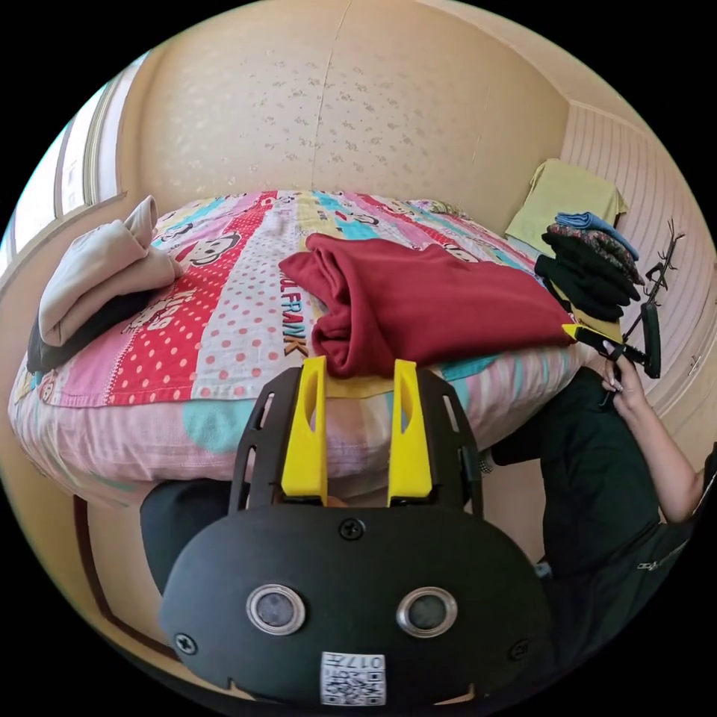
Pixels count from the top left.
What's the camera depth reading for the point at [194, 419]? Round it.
6 inches
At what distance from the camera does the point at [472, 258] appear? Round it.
25 inches
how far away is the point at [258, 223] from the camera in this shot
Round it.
21 inches
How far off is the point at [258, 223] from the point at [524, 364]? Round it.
31 inches
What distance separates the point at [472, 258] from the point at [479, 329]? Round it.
23 inches
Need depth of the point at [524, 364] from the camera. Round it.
10 inches
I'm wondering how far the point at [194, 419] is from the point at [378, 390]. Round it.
7 inches
